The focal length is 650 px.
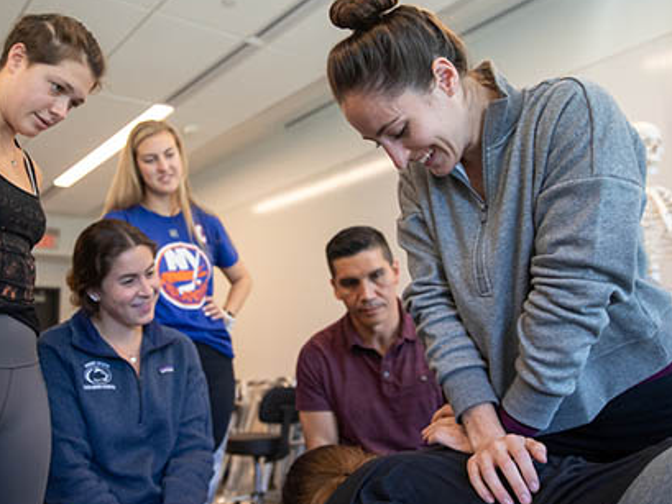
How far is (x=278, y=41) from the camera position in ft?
13.6

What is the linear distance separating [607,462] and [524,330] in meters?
0.26

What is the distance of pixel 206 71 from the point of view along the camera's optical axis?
4.53m

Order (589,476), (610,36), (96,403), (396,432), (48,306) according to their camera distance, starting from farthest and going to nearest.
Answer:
(48,306), (610,36), (396,432), (96,403), (589,476)

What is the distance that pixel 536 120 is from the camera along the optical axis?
3.91 feet

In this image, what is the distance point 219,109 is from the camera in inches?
207

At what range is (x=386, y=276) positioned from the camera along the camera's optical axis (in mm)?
2371

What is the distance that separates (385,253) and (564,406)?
4.38 ft

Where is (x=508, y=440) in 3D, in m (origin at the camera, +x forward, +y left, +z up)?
(1.09, -0.28, -0.31)

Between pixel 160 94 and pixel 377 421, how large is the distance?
3488mm

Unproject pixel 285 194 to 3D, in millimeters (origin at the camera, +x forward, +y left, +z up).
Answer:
(6165, 486, 543)

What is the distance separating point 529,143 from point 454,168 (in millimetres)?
162

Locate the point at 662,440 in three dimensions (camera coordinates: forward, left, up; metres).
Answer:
(1.07, -0.51, -0.29)

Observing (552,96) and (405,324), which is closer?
(552,96)

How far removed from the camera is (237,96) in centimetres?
500

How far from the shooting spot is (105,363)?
5.75 feet

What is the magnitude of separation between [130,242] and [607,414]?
1407mm

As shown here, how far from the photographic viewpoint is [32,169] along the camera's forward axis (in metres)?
1.50

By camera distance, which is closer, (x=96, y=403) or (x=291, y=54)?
(x=96, y=403)

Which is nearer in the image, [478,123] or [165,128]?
[478,123]

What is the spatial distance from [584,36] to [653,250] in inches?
55.9

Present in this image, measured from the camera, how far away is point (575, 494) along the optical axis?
1.01 m

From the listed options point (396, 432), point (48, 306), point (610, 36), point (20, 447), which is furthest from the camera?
point (48, 306)
